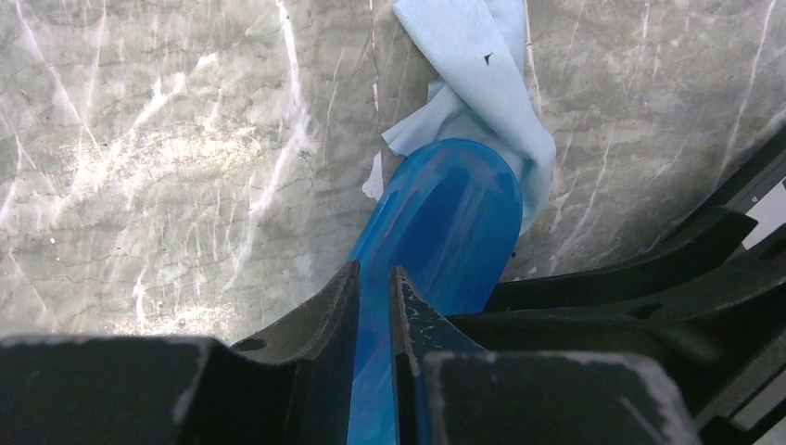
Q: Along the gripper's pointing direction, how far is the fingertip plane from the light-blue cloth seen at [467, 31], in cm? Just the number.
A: 8.6
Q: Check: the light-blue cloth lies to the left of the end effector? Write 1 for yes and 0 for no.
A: 0
